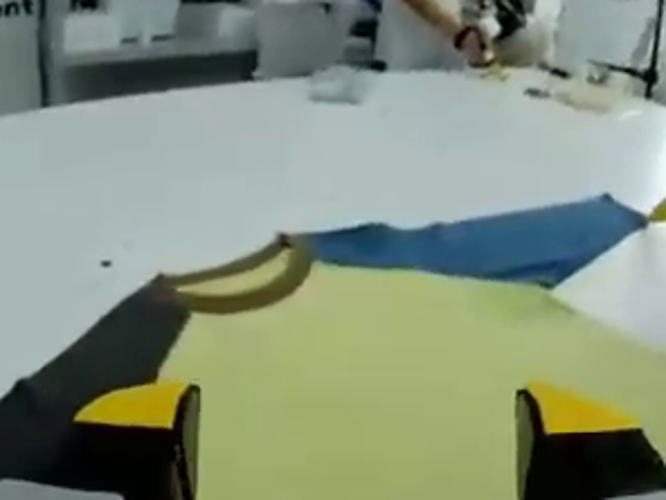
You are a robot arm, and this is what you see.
Input: I wonder if pixel [86, 384] is further away from the camera than pixel [358, 300]. Reply YES or NO.
Output: NO
Input: need distance pixel [264, 433] to pixel [358, 300]
Say it as you would aloud.
Output: Six inches
Input: How far is pixel [264, 433] from me, looking through this camera? Say it as you would aloud.
Output: Ten inches
